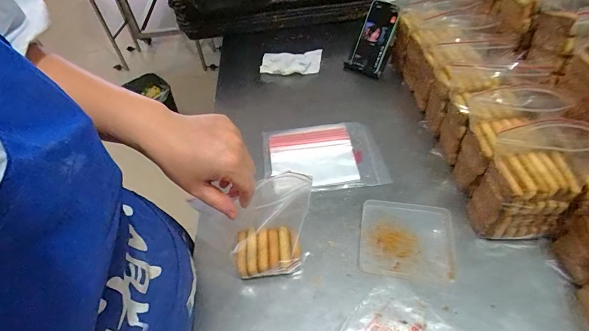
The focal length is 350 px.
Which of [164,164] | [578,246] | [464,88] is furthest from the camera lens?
[464,88]

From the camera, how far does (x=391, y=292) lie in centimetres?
51.3

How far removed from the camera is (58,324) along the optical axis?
7.18 inches

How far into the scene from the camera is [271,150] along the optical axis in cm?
68.6

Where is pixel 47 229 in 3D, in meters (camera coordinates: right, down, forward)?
(-0.126, 0.033, 0.177)

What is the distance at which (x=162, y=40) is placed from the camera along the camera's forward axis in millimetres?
2536

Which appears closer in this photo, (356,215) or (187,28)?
(356,215)

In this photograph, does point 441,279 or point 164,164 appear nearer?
point 164,164

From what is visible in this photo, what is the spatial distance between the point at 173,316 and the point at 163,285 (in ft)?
0.121

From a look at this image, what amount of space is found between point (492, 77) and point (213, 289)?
0.572 metres

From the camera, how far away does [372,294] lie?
0.513 metres

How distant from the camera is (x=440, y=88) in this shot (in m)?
0.675

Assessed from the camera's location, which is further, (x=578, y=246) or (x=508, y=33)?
(x=508, y=33)

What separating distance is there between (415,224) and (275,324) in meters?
0.277

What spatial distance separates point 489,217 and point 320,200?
271 mm

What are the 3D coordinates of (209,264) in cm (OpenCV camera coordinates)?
(-13.6, 15.9, 55.4)

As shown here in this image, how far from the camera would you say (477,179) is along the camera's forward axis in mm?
576

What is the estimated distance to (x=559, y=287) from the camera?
0.507m

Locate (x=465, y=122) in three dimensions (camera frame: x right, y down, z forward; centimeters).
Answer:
(29.7, -7.5, 60.2)

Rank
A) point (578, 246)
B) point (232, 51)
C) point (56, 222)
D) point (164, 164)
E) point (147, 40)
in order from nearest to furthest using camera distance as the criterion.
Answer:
point (56, 222)
point (164, 164)
point (578, 246)
point (232, 51)
point (147, 40)

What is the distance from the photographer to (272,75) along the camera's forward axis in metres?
0.887

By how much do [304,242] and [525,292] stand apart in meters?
0.334

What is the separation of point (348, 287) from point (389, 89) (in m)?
0.521
